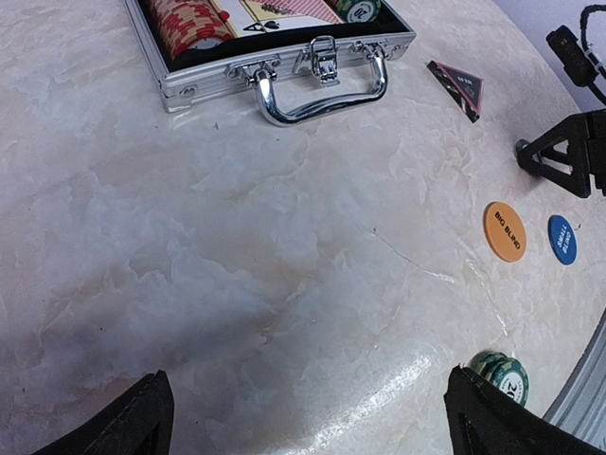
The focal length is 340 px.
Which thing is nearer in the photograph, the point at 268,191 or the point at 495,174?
the point at 268,191

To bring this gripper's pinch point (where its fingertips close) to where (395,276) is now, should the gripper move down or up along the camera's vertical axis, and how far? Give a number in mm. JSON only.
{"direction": "up", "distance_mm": 22}

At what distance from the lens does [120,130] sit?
17.4 cm

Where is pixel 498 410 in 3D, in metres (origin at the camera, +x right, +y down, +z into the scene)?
(0.047, 0.044, 0.063)

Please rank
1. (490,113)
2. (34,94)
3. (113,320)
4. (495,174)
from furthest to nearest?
(490,113)
(495,174)
(34,94)
(113,320)

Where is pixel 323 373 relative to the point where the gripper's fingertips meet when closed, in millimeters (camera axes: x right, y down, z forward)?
(9, 24, 68)

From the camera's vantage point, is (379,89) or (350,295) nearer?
(350,295)

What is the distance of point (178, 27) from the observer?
160mm

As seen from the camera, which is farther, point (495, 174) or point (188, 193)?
point (495, 174)

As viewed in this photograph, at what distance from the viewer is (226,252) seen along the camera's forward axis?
0.169 m

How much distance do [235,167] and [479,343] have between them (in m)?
0.192

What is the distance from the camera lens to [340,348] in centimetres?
16.9

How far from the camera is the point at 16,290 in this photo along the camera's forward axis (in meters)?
0.128

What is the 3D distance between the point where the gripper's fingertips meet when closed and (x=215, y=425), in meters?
0.077

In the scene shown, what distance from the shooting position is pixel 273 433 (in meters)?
0.145

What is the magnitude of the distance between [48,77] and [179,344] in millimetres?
202

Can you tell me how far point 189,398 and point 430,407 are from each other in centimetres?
13.6

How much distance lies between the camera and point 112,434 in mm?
60

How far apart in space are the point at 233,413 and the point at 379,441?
0.082m

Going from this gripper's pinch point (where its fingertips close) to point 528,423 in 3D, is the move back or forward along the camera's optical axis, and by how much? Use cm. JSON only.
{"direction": "back", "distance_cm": 4.0}

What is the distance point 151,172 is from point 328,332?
0.130 m

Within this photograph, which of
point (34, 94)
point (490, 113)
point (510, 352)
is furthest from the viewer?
point (490, 113)

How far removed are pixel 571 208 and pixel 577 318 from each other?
0.121 m

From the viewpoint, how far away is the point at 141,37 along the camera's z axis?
0.613ft

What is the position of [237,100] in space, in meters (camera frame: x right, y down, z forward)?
(-0.043, -0.082, 0.202)

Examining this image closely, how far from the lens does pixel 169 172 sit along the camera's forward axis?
0.174 m

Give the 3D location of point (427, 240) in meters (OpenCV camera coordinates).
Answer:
(0.080, 0.008, 0.207)
